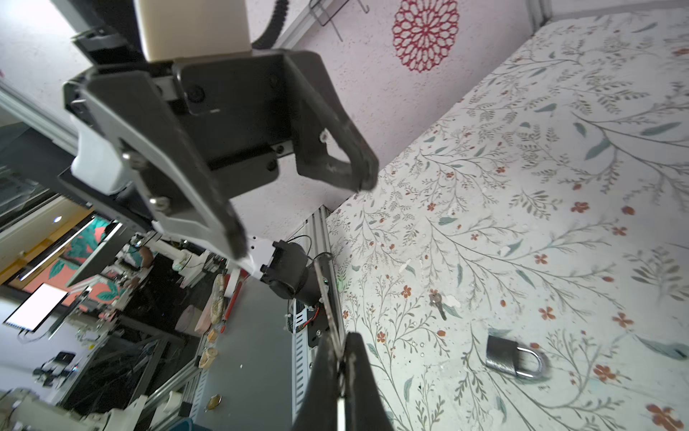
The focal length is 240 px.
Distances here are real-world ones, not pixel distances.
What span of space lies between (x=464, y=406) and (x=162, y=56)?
1.234 ft

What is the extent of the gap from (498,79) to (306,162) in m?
0.61

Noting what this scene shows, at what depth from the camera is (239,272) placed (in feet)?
2.72

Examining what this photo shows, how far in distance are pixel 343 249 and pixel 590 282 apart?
1.357 feet

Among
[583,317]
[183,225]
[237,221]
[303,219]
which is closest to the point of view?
[237,221]

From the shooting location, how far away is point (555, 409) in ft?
0.72

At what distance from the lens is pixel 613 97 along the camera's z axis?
35.4cm

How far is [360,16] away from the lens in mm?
558

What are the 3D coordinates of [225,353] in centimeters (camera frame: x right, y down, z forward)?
(-31.7, 36.5, 65.3)

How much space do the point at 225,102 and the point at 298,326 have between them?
0.49 m

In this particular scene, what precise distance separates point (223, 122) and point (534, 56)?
0.67 m

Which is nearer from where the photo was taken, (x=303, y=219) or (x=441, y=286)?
(x=441, y=286)

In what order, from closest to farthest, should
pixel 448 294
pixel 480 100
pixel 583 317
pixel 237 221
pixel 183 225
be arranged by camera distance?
pixel 237 221
pixel 183 225
pixel 583 317
pixel 448 294
pixel 480 100

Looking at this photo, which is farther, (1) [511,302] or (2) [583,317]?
(1) [511,302]

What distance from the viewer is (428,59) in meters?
0.63

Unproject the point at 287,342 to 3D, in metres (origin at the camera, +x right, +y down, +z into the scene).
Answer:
(-0.117, 0.265, 0.515)

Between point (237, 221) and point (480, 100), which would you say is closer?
point (237, 221)

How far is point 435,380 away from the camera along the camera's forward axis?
29.7 cm

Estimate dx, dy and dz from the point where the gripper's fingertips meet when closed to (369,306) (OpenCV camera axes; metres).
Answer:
(0.050, 0.110, 0.333)

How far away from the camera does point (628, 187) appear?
281 mm

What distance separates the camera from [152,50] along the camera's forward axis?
0.10m

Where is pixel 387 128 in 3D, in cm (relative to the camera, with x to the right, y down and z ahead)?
(13.0, -22.0, 69.8)

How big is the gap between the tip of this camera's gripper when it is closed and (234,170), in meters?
0.11

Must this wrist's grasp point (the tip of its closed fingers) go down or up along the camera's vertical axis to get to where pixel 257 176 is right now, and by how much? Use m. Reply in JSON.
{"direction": "up", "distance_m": 0.070}

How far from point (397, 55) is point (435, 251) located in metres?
0.48

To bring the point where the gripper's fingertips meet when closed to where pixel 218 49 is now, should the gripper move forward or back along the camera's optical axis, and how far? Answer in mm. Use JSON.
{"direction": "forward", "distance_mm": 26}

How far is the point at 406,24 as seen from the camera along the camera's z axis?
58.3 cm
